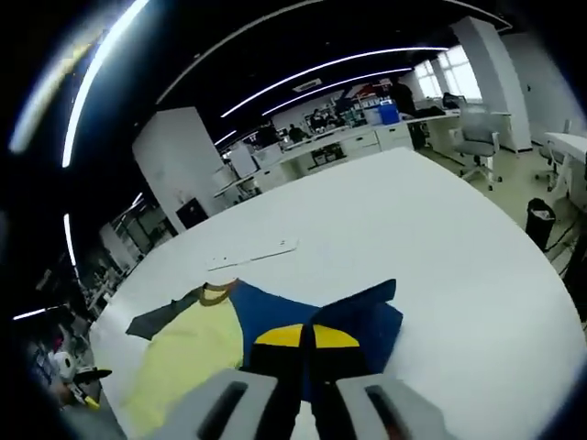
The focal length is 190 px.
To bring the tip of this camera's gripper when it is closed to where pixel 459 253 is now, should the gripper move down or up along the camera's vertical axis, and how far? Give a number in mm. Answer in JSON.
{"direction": "up", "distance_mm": 28}

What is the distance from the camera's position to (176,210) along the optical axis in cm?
262.8

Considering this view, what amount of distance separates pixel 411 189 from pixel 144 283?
1.210 meters

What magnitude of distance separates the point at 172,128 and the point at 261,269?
3.174 metres

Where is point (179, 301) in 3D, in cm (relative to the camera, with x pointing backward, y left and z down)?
(-42.3, 33.7, 18.4)

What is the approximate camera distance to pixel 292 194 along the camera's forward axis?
761 mm

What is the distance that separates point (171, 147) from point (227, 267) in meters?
2.790

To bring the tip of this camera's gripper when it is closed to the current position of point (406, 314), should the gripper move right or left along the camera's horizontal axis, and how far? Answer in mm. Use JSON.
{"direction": "right", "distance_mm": 105}

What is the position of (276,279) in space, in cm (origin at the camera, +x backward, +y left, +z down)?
(-36.8, 5.3, 8.9)

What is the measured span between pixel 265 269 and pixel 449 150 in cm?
309.8

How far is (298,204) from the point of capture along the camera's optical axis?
634 mm

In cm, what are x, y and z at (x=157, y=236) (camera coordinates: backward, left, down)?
(-404.7, 385.7, 9.6)

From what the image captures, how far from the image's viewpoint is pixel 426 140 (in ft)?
9.380

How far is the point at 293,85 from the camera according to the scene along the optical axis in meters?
4.632

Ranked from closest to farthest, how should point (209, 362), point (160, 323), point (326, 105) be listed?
point (209, 362) < point (160, 323) < point (326, 105)

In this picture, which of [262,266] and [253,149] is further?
[253,149]

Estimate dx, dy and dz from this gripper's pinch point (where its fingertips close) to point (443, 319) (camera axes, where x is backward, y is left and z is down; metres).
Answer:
(-0.026, -0.139, 0.038)

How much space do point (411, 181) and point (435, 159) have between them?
277.1 cm

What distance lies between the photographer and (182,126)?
2.380m

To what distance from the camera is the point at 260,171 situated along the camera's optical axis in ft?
7.318

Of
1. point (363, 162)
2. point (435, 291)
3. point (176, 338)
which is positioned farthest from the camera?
point (363, 162)

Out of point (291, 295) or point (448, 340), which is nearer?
point (448, 340)

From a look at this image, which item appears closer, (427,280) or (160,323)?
(427,280)

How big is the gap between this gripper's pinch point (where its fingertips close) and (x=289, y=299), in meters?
0.193

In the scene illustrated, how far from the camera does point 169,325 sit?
34.9cm

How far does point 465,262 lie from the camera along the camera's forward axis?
0.186m

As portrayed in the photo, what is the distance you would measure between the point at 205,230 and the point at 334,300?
86.2 cm
